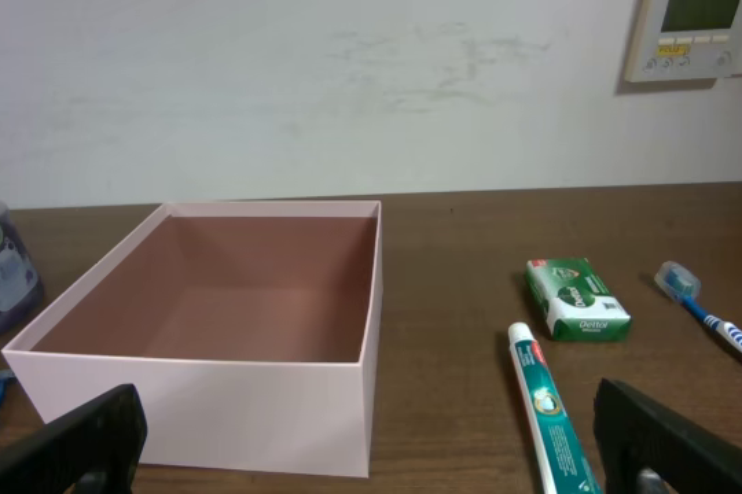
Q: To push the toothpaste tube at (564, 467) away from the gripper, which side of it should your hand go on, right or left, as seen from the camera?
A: left
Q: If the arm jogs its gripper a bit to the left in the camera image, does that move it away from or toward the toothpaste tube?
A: away from
